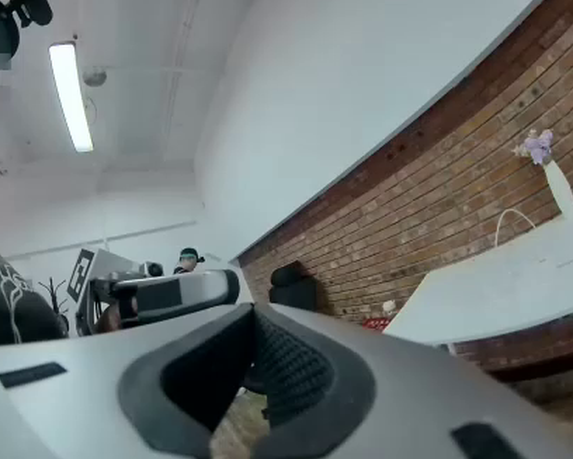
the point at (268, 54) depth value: 127.2 cm
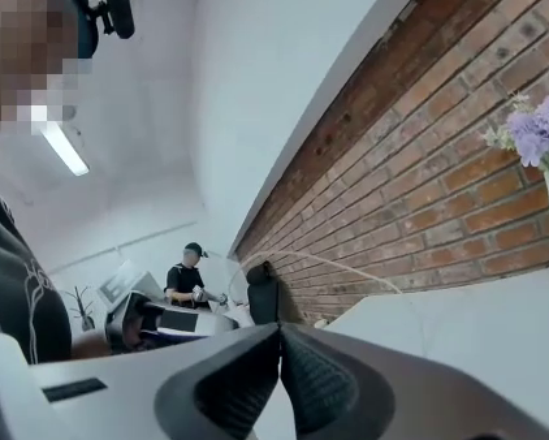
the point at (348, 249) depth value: 79.7 cm
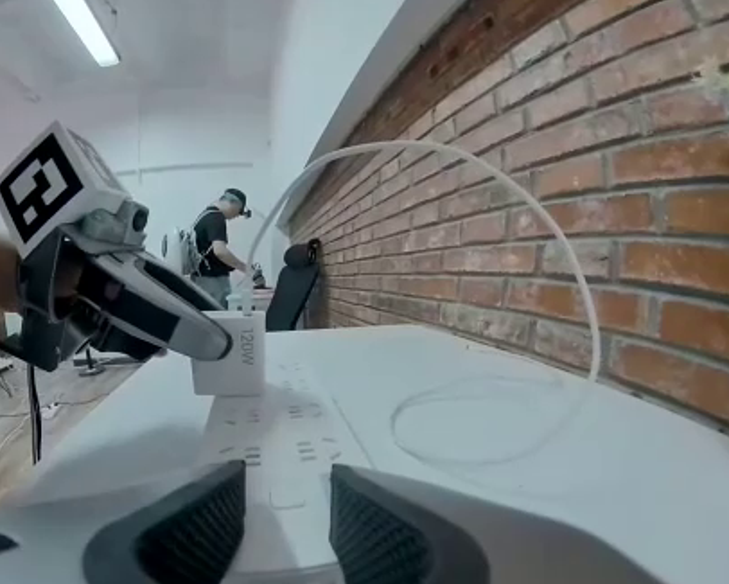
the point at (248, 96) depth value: 257.6 cm
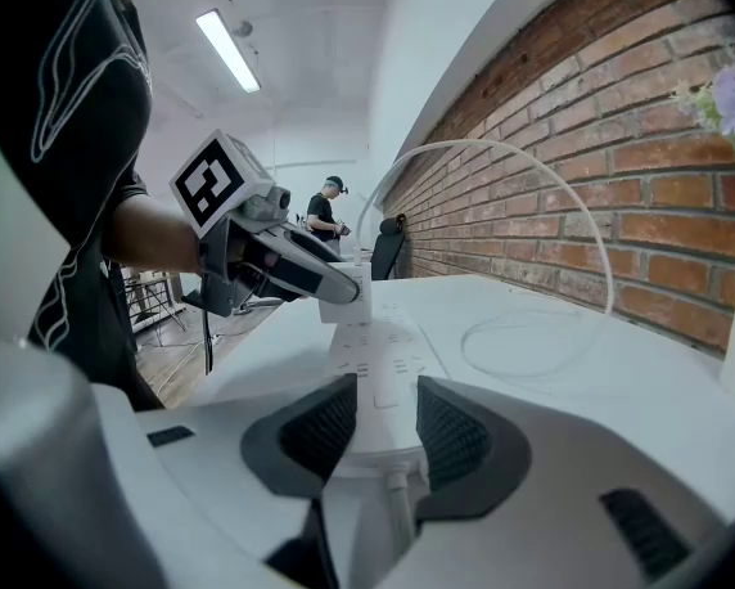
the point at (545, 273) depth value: 34.1 cm
